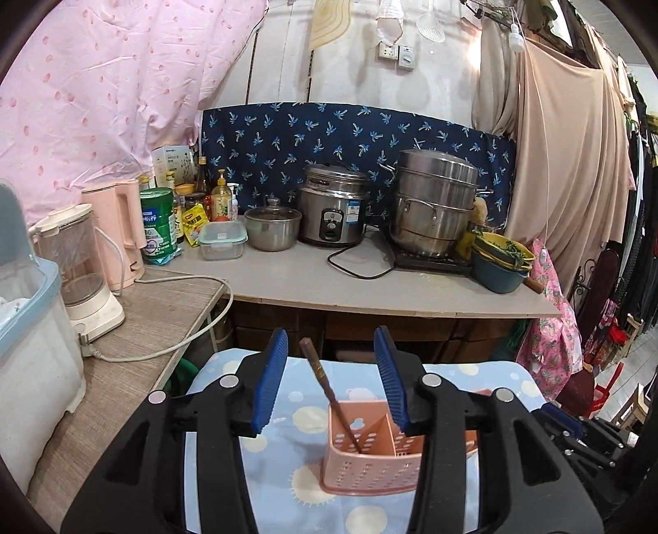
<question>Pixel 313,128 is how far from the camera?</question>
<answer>Approx. 927 mm.</answer>
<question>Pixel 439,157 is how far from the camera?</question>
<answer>Approx. 645 mm.</answer>
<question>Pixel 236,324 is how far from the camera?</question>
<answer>Approx. 745 mm.</answer>
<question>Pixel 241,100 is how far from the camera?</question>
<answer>Approx. 948 mm.</answer>
